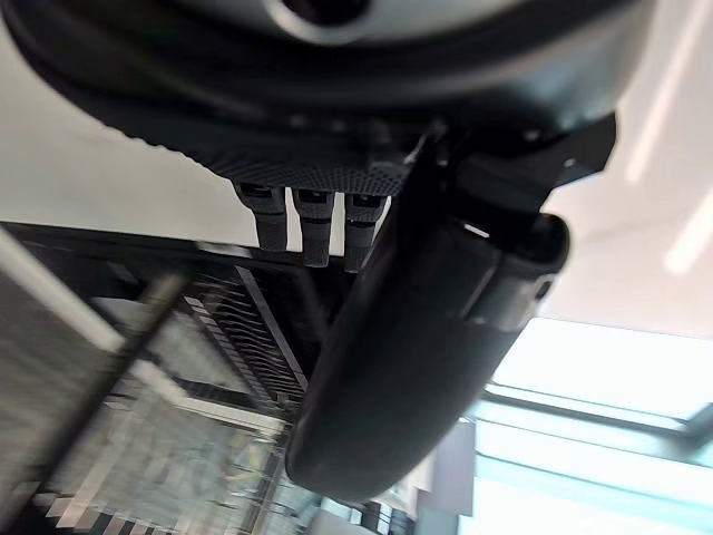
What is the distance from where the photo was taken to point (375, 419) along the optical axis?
71mm

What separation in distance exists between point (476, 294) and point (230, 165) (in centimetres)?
5.3

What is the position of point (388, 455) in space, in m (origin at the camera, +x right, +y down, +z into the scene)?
(0.004, 0.039, 0.075)

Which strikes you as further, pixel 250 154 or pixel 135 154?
pixel 135 154

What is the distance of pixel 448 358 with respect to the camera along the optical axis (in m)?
0.062

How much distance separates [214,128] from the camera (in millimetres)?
52

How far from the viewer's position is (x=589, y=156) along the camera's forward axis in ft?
0.174

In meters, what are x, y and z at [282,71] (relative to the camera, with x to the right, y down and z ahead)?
(-0.012, -0.028, 0.045)

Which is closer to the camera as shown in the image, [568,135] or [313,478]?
[568,135]

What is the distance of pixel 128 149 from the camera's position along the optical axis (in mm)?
332

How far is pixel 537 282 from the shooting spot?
0.178 feet

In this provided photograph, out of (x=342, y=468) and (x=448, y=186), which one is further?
(x=342, y=468)

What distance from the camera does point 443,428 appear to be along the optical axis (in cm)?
7.2

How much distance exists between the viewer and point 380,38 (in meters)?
0.042

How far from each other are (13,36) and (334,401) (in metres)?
0.079

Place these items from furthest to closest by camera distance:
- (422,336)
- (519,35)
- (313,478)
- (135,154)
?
(135,154)
(313,478)
(422,336)
(519,35)

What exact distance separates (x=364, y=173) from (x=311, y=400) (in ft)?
0.178

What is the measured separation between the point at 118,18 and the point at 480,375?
0.076 m

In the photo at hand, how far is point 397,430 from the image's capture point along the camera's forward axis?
7.2cm

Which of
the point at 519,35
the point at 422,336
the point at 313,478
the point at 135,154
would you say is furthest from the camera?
the point at 135,154

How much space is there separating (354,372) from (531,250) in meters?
0.041

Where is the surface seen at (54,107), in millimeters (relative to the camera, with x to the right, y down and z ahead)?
(-300, -163, 314)

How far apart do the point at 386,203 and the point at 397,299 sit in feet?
0.211
